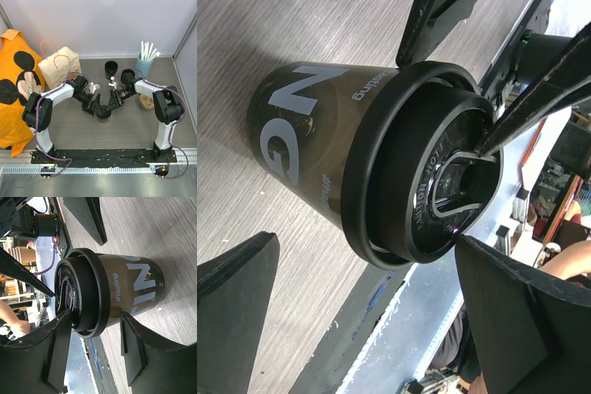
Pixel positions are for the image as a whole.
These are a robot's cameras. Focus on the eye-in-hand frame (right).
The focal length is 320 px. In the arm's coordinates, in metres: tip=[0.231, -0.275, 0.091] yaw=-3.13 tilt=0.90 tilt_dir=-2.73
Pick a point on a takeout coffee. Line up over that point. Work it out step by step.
Takeout coffee: at (314, 139)
Where the gripper would land: (365, 238)
Offset right in the picture ≈ -0.013 m
Offset up in the picture ≈ 0.048 m
Picture right, in the arm's axes = (cos(yaw), sin(yaw)) = (cos(-3.13), sin(-3.13)) = (-1.000, -0.012)
Picture up, in the arm's axes = (-sin(yaw), cos(yaw)) = (0.012, -1.000)
Move = offset right · picture right + offset up · picture up = -0.013 · (-1.000, -0.012) + 0.048 · (0.012, -1.000) = (0.014, -0.048) m
Target = tip + move = (0.231, -0.275) + (0.014, -0.048) = (0.245, -0.323) m
Distance to move = √(0.014² + (-0.048)²) = 0.050 m
Lined up to begin with (within 0.02 m)? 0.050 ≥ 0.02, so no
